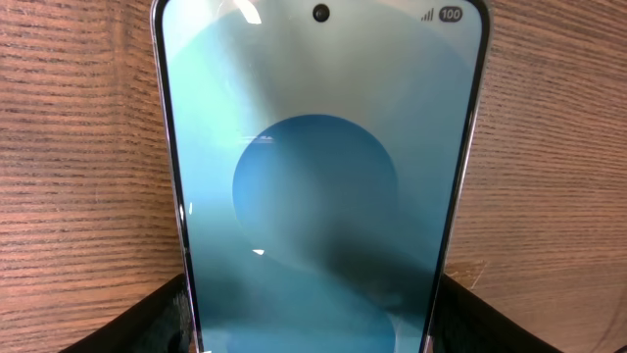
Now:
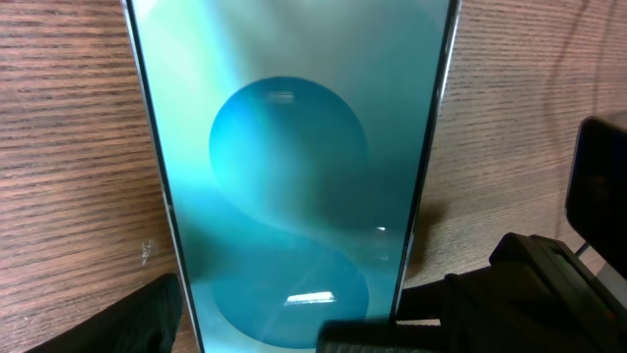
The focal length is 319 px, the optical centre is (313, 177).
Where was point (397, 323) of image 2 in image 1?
out of view
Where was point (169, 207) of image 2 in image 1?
moved
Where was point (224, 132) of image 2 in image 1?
moved
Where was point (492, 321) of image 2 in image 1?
on the gripper
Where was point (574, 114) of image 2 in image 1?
out of view
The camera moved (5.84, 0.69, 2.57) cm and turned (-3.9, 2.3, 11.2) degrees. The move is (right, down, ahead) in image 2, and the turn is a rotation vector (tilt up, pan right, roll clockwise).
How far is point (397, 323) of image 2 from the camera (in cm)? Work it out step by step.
Match in image 1: out of view, so can't triangulate
Estimated depth ≈ 11.1 cm
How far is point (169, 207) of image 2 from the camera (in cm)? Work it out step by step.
Match in image 1: it moved, so can't triangulate
Estimated depth ≈ 7.7 cm
